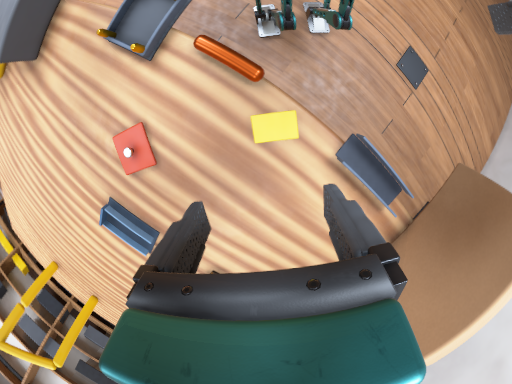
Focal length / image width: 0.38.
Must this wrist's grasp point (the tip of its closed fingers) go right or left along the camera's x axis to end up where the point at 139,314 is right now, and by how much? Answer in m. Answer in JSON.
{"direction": "left", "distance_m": 0.046}

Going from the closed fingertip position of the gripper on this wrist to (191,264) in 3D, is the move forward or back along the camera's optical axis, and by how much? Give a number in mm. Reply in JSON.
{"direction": "back", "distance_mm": 37}

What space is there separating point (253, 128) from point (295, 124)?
6.9 centimetres

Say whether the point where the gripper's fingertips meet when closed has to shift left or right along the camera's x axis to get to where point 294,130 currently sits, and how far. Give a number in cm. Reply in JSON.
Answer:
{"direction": "right", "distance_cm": 5.7}

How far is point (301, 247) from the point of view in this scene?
0.417 meters

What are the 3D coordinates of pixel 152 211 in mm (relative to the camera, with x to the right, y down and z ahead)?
(-234, 44, 398)

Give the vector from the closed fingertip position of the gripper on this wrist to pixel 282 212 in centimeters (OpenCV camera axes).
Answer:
(4.6, 2.7, 22.7)

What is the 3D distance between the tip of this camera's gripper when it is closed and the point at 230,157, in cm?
20.5

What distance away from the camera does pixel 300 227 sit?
15.47 inches

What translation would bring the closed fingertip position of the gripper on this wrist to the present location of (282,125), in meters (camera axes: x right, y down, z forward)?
(0.037, -0.121, 0.152)

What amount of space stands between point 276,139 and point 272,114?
0.042m

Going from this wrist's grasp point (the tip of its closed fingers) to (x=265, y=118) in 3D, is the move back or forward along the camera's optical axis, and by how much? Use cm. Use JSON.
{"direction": "forward", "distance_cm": 14.8}

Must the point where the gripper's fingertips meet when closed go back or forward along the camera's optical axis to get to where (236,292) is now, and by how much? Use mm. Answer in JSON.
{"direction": "back", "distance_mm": 95}

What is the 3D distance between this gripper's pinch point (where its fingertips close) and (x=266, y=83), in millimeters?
226

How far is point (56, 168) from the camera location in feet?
1.199

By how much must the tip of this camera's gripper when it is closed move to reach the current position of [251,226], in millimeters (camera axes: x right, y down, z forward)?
(-15, 58, 245)

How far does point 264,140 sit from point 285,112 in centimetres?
5.8

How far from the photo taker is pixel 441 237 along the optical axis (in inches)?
10.77

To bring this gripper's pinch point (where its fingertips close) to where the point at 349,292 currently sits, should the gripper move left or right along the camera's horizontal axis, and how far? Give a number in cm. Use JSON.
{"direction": "right", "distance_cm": 2.2}

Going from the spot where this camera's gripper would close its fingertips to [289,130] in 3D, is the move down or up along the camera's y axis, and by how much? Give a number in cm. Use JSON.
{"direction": "up", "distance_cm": 11.4}
